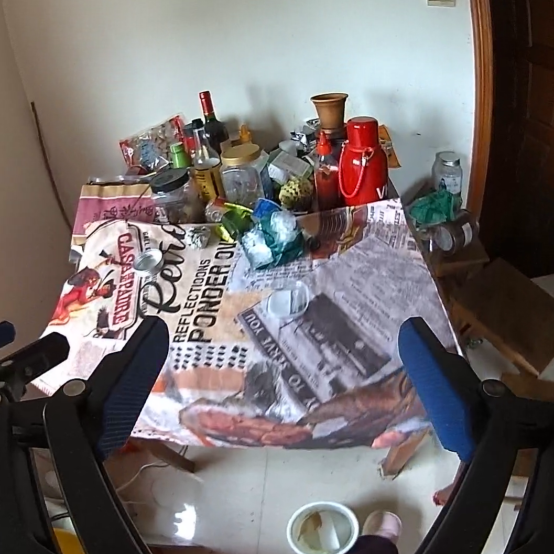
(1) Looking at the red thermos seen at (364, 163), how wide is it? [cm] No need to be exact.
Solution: 10 cm
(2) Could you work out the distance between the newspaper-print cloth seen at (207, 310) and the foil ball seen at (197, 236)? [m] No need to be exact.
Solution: 0.19 m
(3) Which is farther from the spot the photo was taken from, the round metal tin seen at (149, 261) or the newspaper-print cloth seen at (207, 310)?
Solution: the round metal tin
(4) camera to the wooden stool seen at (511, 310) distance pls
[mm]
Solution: 690 mm
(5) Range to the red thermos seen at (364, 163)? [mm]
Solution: 603 mm
